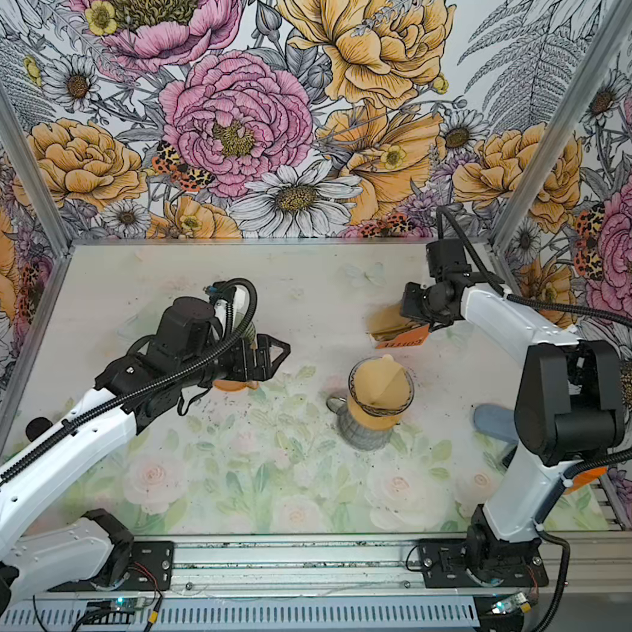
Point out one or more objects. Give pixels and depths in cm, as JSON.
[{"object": "clear grey glass carafe", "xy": [355, 435], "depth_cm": 85.6}, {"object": "wooden ring holder front", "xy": [365, 419], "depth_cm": 80.9}, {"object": "green circuit board", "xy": [500, 608], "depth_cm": 71.9}]
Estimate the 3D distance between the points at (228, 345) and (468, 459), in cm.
61.0
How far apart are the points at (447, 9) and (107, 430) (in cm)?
92.3
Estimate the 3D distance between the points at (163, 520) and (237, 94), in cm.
84.7
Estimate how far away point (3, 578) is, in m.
0.420
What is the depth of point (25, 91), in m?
0.967
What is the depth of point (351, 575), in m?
0.745
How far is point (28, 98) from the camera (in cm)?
98.2
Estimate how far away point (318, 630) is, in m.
0.704
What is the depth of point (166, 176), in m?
1.135
